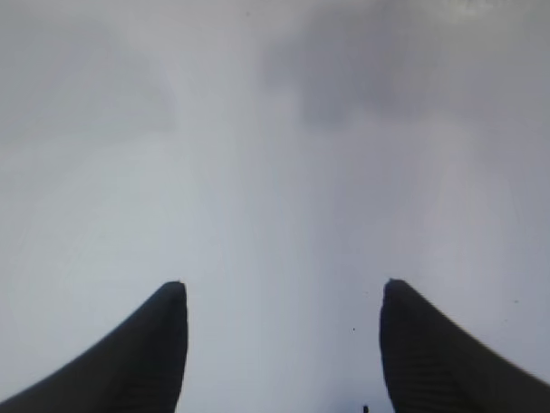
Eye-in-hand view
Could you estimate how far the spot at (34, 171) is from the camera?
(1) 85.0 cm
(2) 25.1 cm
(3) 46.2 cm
(2) 25.1 cm
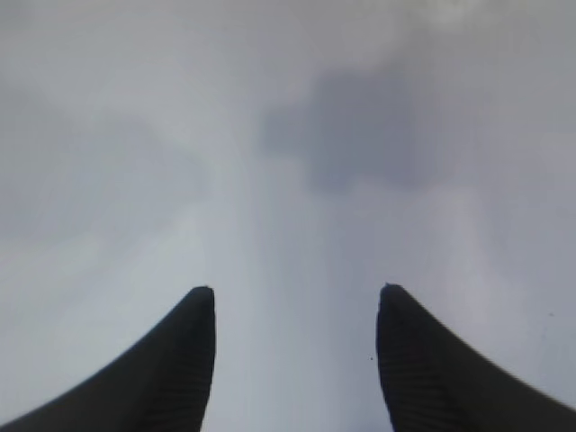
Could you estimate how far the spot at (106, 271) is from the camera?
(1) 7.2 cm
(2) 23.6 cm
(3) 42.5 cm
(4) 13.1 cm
(2) 23.6 cm
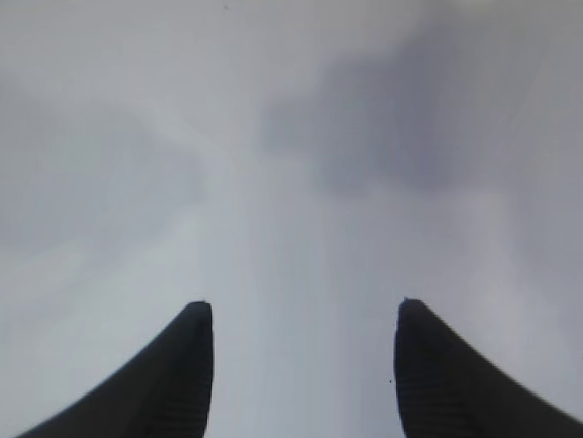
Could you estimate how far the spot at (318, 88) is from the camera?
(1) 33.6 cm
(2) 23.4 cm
(2) 23.4 cm
